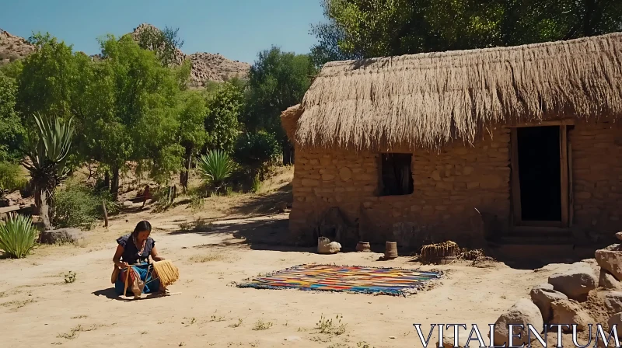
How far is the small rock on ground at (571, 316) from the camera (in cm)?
453.9
